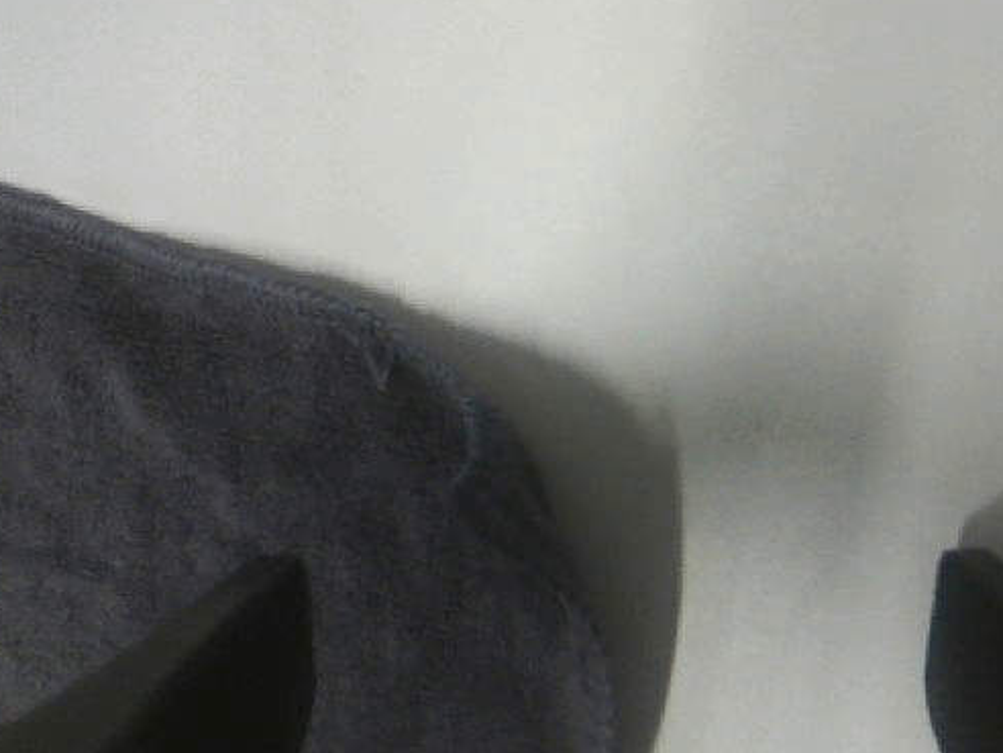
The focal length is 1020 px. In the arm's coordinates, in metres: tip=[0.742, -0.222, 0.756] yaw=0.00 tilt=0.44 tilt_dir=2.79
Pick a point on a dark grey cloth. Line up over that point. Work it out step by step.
Dark grey cloth: at (184, 415)
Spot straight below the gripper: (688, 553)
Offset right in the image ≈ -0.093 m
Offset up in the image ≈ 0.008 m
Image right, in the arm's axes = (cos(yaw), sin(yaw)) = (cos(0.00), sin(0.00)) = (1.000, 0.000)
Image up, in the arm's axes = (-sin(yaw), cos(yaw)) = (0.000, 1.000)
Move = offset right × image right + offset up × image up = -0.093 × (1.000, 0.000) + 0.008 × (0.000, 1.000) = (-0.093, 0.008) m
New position = tip + move = (0.742, -0.222) + (-0.093, 0.008) = (0.649, -0.214) m
Length of the move = √((-0.093)² + 0.008²) = 0.093 m
Lined up already (within 0.02 m)? 0.093 ≥ 0.02, so no
